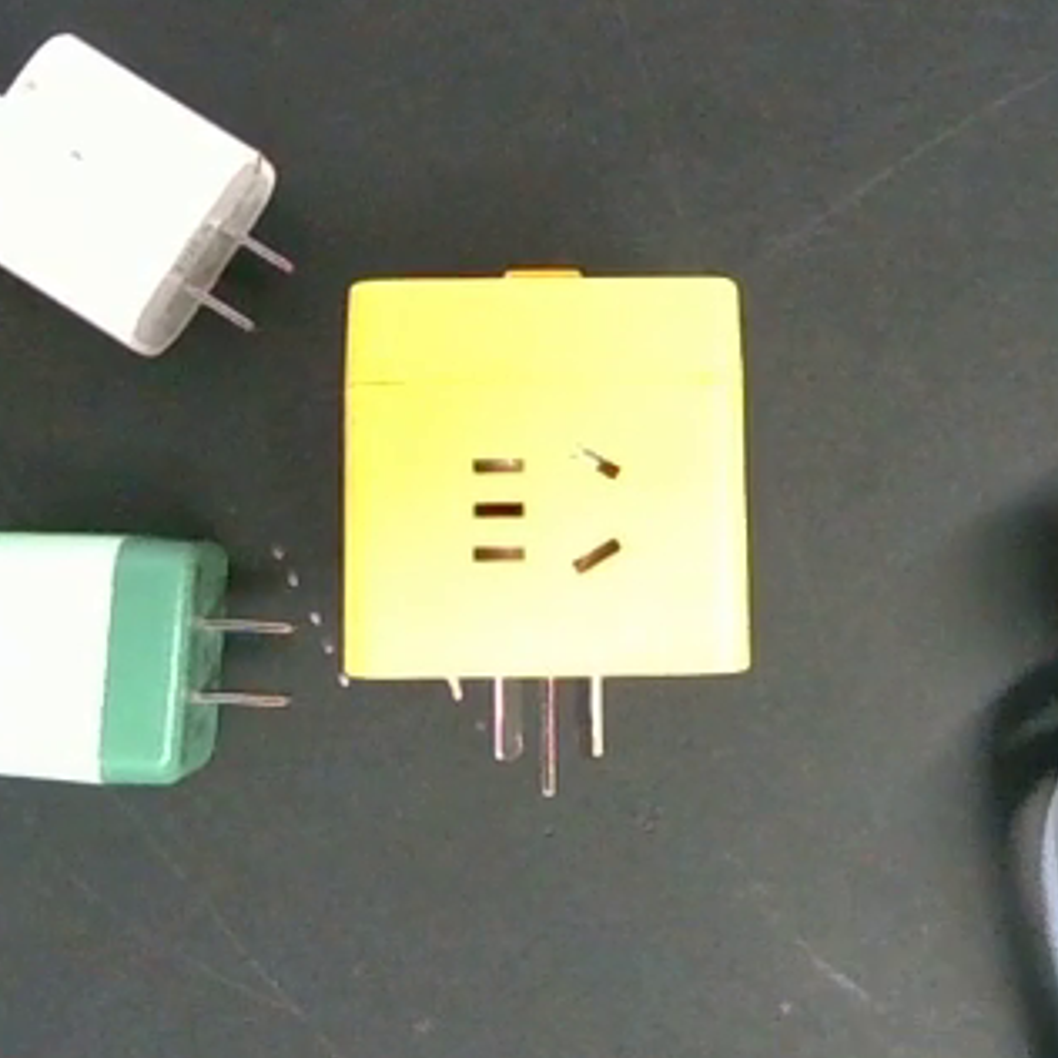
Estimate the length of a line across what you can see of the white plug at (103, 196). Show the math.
Real span ≈ 4.0 cm
Edges: (44, 290), (166, 97)
Apparent span = √((166 - 44)² + (290 - 97)²) = 228 px
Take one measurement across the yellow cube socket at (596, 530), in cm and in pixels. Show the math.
Real span ≈ 5.8 cm
Edges: (346, 530), (744, 530)
Apparent span = 744 - 346 = 398 px
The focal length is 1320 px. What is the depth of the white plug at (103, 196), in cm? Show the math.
Depth = focal length · real span / apparent span = 1320 · 4.0 / 228 = 23.2 cm
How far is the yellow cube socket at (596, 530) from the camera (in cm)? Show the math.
Depth = focal length · real span / apparent span = 1320 · 5.8 / 398 = 19.2 cm
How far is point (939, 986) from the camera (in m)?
0.241
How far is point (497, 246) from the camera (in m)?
0.255
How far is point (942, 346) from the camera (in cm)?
25.4
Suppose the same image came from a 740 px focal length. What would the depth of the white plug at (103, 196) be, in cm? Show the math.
Depth = focal length · real span / apparent span = 740 · 4.0 / 228 = 13.0 cm
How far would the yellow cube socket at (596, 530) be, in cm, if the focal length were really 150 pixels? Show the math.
Depth = focal length · real span / apparent span = 150 · 5.8 / 398 = 2.2 cm
